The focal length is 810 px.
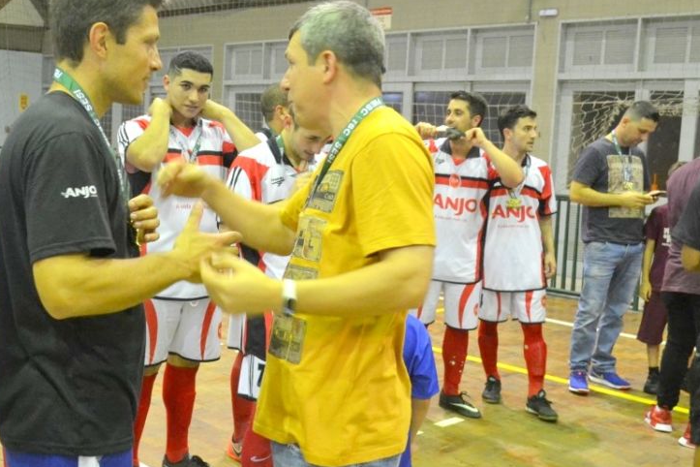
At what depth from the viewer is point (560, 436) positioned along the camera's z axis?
5.29m

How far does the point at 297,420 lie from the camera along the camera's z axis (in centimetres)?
200

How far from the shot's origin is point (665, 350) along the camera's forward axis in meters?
5.59

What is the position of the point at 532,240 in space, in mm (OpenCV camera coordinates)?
(1236, 48, 5700)

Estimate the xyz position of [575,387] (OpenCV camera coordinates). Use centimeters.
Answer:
(165, 113, 619)

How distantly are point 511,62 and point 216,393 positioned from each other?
8.29m

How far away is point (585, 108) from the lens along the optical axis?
38.2 feet

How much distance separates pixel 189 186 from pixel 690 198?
2.38m

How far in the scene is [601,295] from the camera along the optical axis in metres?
6.20

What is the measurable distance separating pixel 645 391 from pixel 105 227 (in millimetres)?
5410

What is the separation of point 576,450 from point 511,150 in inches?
78.9

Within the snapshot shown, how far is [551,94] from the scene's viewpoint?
1175cm

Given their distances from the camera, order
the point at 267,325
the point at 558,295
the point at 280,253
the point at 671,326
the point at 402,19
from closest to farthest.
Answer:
the point at 280,253 → the point at 267,325 → the point at 671,326 → the point at 558,295 → the point at 402,19

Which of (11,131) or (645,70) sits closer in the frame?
(11,131)

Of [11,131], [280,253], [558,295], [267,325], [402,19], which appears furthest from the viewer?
[402,19]

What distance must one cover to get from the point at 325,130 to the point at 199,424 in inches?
131

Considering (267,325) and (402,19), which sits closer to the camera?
(267,325)

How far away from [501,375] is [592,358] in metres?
0.70

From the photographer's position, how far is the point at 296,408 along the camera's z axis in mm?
1998

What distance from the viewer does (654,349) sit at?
642 cm

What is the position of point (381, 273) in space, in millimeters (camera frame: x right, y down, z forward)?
(69, 89, 1817)

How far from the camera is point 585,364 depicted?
6258 mm

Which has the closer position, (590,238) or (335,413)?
(335,413)
